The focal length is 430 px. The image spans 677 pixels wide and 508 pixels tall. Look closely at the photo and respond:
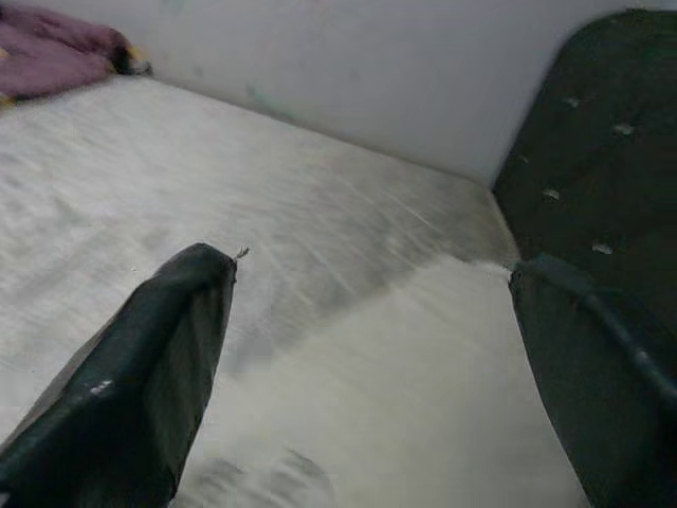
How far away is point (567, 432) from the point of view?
0.08 m

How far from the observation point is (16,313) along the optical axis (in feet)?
1.71

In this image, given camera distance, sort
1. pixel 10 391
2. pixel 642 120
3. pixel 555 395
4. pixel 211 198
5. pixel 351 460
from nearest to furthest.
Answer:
pixel 555 395 → pixel 351 460 → pixel 10 391 → pixel 642 120 → pixel 211 198

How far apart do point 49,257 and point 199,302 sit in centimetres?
67.0

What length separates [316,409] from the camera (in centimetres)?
35.6

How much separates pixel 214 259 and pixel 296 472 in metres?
0.27

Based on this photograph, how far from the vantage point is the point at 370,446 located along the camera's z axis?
0.33 meters

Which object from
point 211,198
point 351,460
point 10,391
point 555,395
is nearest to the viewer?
point 555,395

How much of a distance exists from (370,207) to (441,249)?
19.6 centimetres

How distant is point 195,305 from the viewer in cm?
7.3

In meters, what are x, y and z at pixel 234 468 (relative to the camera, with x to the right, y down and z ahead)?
(-0.080, 0.164, 0.320)

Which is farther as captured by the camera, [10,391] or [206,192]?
[206,192]

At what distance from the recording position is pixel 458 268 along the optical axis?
67.5 centimetres

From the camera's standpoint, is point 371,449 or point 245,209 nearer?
point 371,449

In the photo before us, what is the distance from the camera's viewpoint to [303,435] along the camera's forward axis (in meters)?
0.33

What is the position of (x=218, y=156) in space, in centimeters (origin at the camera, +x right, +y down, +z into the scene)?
(-29.9, -22.8, 103.7)

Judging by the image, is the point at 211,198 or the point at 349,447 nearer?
the point at 349,447

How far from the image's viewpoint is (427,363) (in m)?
0.41

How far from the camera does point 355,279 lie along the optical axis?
2.540 feet

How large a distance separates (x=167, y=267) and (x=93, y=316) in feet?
1.82

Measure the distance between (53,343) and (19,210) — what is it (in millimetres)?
312

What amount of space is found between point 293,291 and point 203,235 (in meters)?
0.20

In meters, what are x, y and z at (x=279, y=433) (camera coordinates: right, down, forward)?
(-0.049, 0.145, 0.337)
